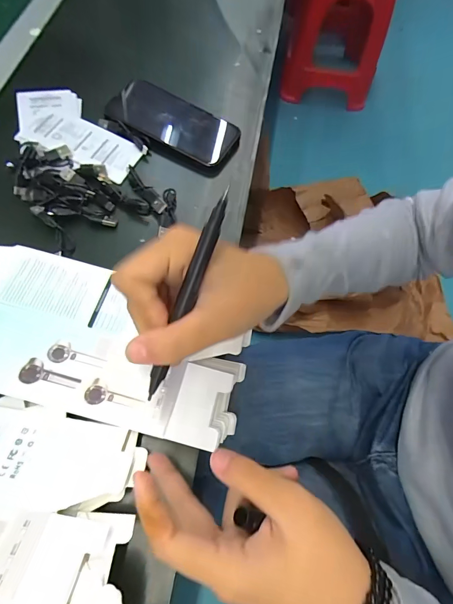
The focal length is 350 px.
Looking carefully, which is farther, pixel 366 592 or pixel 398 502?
pixel 398 502

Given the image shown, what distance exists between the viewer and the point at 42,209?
344mm

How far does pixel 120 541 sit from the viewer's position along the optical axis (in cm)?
21.6

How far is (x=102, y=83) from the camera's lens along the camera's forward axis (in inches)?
26.26

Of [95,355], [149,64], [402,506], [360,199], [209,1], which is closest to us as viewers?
[95,355]

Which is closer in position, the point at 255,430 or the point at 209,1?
the point at 255,430

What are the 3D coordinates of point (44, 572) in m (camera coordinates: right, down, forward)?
(-0.101, 0.149, 0.196)

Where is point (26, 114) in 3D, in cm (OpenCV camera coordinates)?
(-22.4, -20.9, 39.6)

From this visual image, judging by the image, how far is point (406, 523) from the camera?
0.331 meters

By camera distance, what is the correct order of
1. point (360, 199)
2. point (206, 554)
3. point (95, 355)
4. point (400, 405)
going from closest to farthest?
point (206, 554), point (95, 355), point (400, 405), point (360, 199)

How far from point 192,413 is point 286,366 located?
0.173 meters

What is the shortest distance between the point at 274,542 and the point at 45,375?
0.189 meters

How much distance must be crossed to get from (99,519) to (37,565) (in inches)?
1.47

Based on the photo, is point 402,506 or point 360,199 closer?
point 402,506

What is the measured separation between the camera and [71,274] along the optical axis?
0.296 metres

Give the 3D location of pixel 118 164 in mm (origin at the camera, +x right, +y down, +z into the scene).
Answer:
(-118, -150, 386)

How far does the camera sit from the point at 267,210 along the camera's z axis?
122.9 cm

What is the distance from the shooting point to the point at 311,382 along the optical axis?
0.402 metres

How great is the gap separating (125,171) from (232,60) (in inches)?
13.09

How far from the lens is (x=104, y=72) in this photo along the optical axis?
2.148 ft

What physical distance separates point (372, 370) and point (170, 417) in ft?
0.861

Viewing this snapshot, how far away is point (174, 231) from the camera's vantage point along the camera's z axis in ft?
0.634

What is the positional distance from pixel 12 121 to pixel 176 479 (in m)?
0.401
